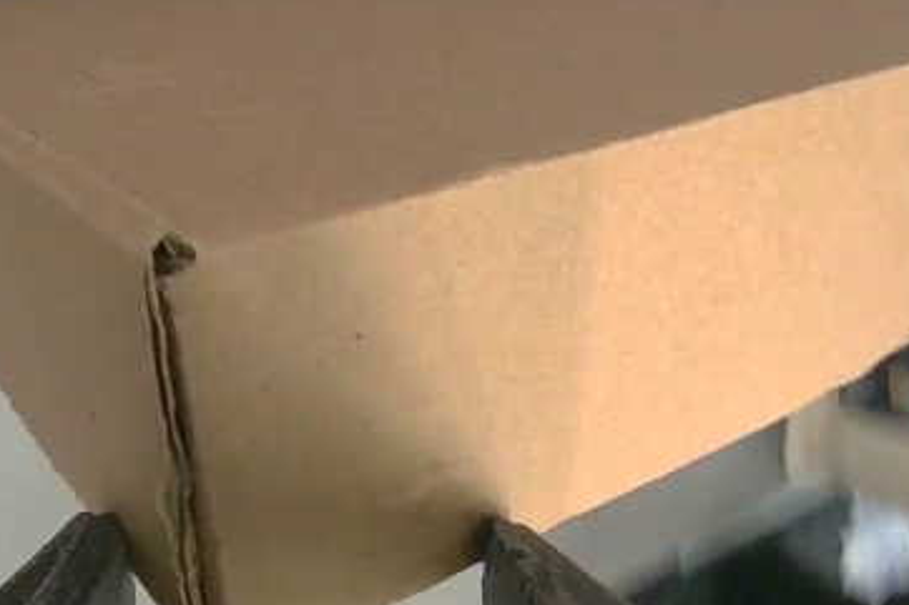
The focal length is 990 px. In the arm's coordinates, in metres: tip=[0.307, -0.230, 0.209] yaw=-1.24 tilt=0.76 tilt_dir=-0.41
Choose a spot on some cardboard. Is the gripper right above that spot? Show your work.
Cardboard: pixel (345, 254)
Spot straight below the gripper: (316, 537)
Error right in the picture ≈ -0.008 m, ignoring height (the point only appears right of the landing spot because of the viewpoint)
Error up in the picture ≈ 0.047 m
Picture right, in the arm's axes = (cos(yaw), sin(yaw)) = (cos(-1.24), sin(-1.24)) = (0.325, -0.946)
Picture up, in the arm's axes = (-sin(yaw), cos(yaw)) = (0.946, 0.325)
Move = error right * picture right + error up * picture up = -0.008 * (0.325, -0.946) + 0.047 * (0.946, 0.325) = (0.042, 0.023) m
New position = tip + move = (0.307, -0.230) + (0.042, 0.023) = (0.349, -0.207) m
Length of the move = sqrt(0.042^2 + 0.023^2) = 0.048 m
Lined up (within 0.02 m)? 0.048 >= 0.02, so no
